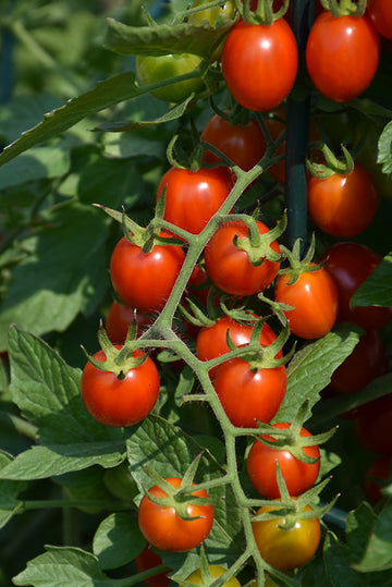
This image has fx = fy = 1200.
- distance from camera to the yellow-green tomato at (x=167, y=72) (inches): 18.9
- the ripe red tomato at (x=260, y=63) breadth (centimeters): 2.8
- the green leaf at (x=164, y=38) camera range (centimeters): 43.2
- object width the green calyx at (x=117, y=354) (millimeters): 21
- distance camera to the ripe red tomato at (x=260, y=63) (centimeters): 43.8
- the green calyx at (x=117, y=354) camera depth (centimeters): 43.7
